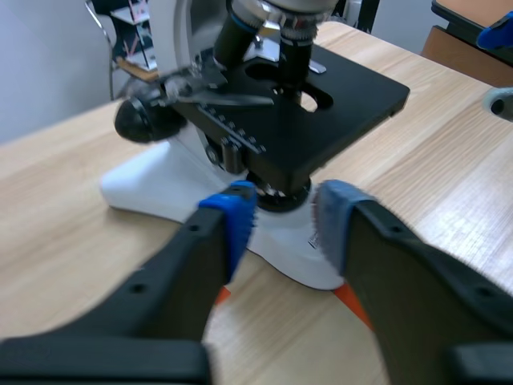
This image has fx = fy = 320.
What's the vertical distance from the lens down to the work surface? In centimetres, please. 30.9 cm.
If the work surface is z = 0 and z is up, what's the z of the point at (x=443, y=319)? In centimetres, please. 23.2 cm.
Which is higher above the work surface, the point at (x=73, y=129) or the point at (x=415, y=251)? The point at (x=415, y=251).
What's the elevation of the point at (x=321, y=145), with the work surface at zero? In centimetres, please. 18.3 cm.
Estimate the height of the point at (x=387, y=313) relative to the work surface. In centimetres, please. 20.8 cm.
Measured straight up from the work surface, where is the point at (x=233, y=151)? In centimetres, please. 18.1 cm.
